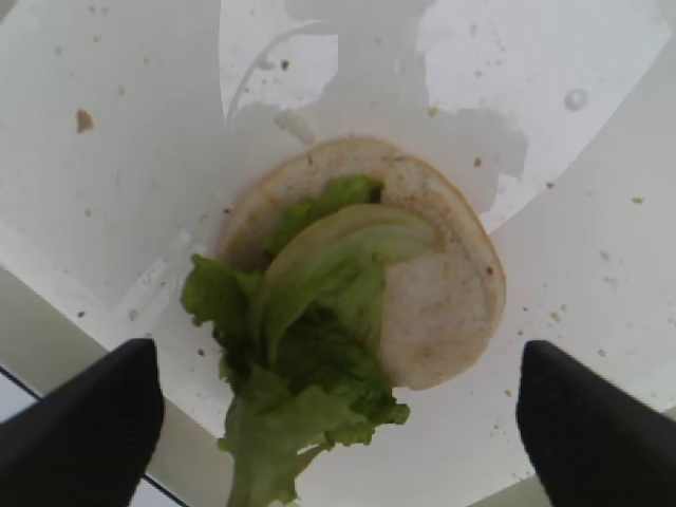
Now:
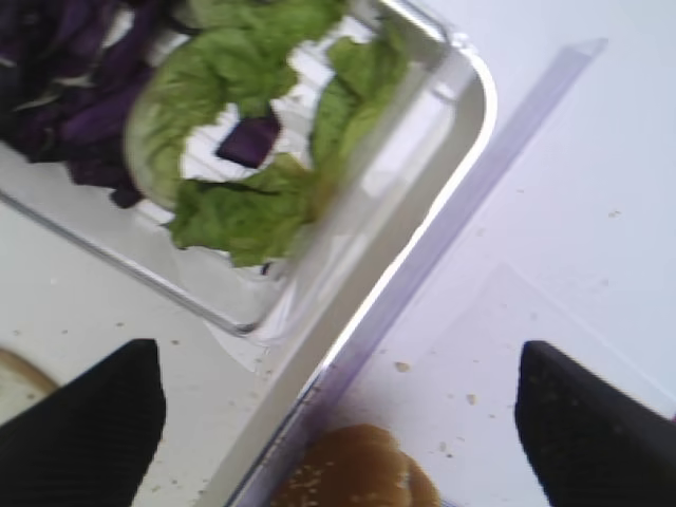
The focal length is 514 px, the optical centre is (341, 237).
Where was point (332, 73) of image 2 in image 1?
out of view
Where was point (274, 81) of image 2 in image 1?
out of view
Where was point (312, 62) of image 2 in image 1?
out of view
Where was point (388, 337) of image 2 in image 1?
out of view
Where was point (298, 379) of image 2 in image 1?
out of view
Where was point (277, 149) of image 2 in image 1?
out of view
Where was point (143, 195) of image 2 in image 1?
out of view
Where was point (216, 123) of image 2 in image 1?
out of view
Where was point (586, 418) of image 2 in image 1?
on the gripper
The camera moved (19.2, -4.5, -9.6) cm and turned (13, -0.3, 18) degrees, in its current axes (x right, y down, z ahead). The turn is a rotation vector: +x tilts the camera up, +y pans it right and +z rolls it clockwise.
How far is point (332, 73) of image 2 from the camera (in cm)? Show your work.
Match in image 1: out of view, so can't triangulate
Depth by eye ≈ 22.6 cm
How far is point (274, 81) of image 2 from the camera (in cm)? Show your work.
Match in image 1: out of view, so can't triangulate
Depth by eye ≈ 21.0 cm
